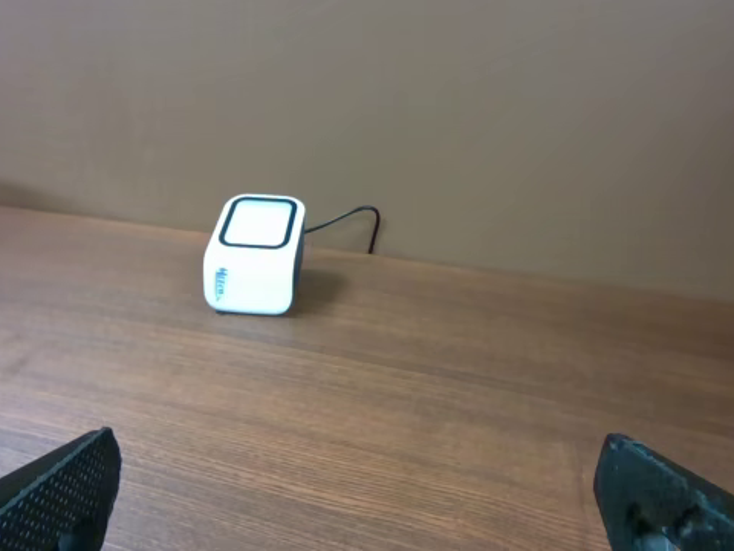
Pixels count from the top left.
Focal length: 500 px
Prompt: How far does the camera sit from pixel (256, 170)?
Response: Looks like 63.9 cm.

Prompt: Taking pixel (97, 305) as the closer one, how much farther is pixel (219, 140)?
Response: Roughly 13.5 cm farther from the camera.

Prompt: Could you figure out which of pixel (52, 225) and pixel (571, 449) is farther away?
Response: Looks like pixel (52, 225).

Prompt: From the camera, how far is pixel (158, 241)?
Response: 65.2 cm from the camera.

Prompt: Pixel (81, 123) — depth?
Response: 66.4 cm, roughly.

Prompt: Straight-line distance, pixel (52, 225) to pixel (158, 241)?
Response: Estimated: 16.8 cm.

